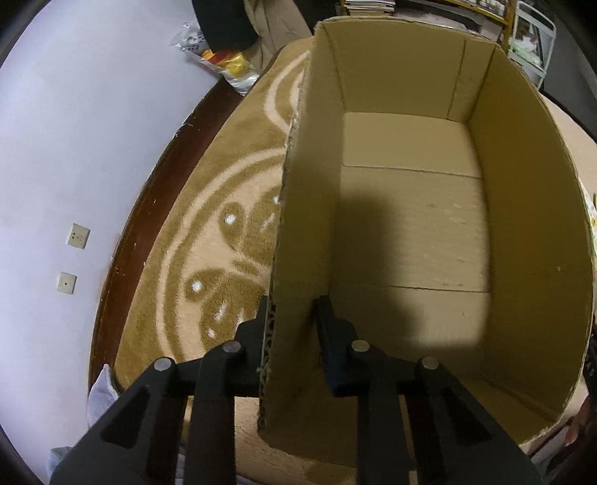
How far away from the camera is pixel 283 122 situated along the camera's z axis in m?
0.247

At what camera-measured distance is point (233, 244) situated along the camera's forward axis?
215 millimetres

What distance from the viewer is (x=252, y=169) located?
0.236 meters

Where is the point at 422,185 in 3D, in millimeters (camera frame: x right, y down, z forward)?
(106, -48, 167)

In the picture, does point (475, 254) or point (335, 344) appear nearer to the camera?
point (335, 344)

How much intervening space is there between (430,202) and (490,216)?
0.196 feet

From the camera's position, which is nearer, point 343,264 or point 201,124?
point 343,264

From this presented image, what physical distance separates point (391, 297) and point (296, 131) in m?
0.129

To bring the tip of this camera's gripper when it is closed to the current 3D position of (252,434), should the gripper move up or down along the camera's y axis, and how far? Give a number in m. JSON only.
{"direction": "down", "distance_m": 0.134}

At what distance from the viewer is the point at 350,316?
0.159 meters

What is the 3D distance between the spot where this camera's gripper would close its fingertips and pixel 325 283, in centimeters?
2.8

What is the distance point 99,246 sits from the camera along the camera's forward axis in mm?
687

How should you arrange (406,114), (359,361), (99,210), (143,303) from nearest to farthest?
1. (359,361)
2. (406,114)
3. (143,303)
4. (99,210)

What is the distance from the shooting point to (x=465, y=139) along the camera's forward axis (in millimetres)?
163

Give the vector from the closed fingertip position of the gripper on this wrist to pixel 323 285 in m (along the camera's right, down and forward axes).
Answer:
(0.018, -0.008, 0.013)

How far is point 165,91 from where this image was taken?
0.683m

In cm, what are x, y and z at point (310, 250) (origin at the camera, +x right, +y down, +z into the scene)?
(0.7, 0.3, 11.1)

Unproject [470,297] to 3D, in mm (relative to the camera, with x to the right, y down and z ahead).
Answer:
(134, 41, 136)

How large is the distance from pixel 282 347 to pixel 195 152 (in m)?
1.072

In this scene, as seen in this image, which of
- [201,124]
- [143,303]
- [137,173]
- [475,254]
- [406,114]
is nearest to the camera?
[475,254]

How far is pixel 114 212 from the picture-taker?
0.719m

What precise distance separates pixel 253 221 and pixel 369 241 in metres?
0.108

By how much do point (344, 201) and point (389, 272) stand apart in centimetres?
6.7

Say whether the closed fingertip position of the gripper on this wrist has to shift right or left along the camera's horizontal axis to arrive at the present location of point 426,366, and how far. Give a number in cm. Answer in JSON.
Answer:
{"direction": "right", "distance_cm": 4.7}

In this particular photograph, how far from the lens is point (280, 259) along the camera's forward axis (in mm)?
80

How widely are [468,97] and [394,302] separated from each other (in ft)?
0.643

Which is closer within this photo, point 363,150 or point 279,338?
point 279,338
